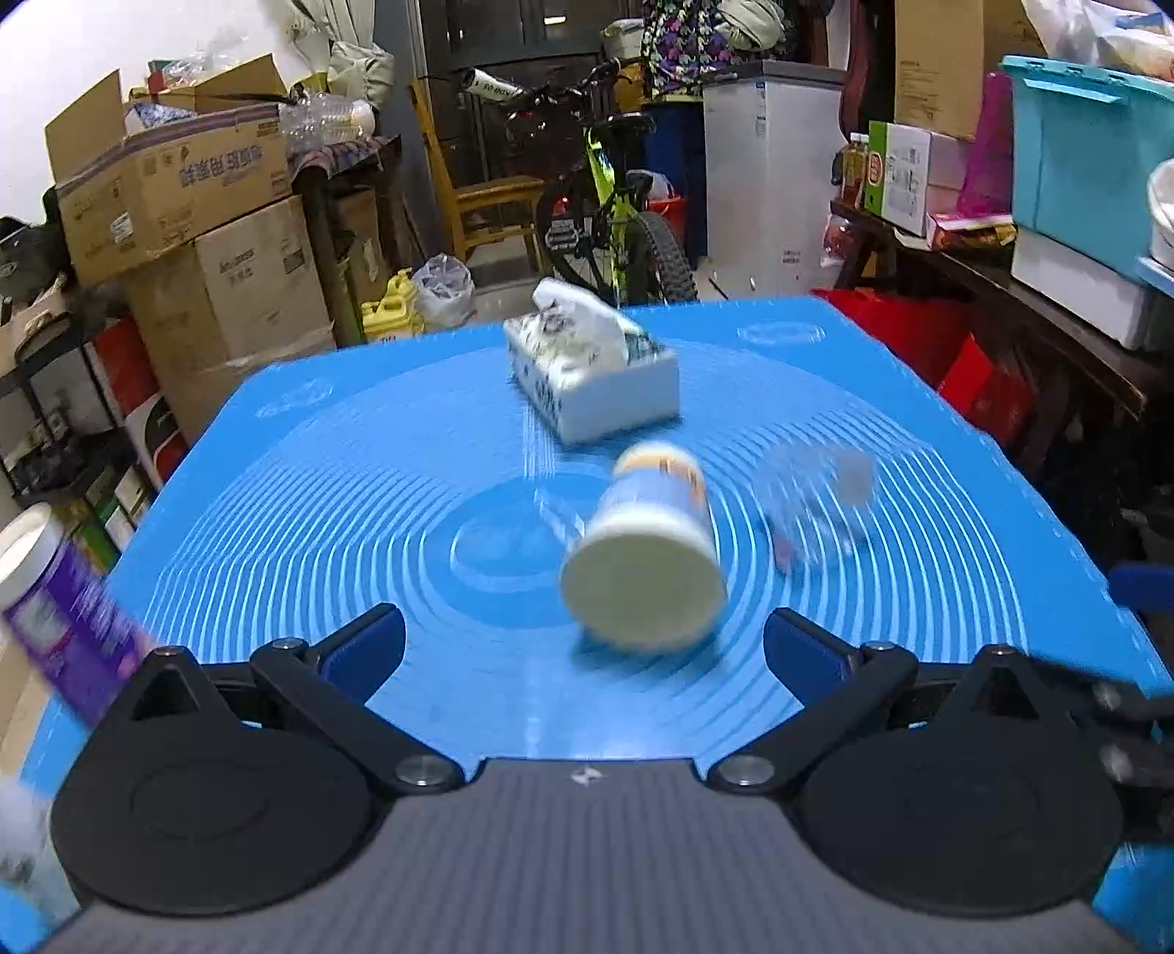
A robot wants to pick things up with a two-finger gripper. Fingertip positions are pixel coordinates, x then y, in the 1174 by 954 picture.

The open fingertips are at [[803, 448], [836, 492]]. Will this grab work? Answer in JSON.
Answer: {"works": false, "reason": "finger_hits_object"}

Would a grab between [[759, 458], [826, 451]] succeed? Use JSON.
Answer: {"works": false, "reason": "slips"}

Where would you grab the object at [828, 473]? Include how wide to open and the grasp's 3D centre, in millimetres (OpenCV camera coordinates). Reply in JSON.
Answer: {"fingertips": [[786, 462], [897, 524]], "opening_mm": 78, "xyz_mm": [140, 6, 284]}

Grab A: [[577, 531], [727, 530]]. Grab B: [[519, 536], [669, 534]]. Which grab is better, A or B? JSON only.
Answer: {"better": "A", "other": "finger_hits_object"}

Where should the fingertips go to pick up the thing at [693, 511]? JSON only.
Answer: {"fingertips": [[579, 528], [730, 525]]}

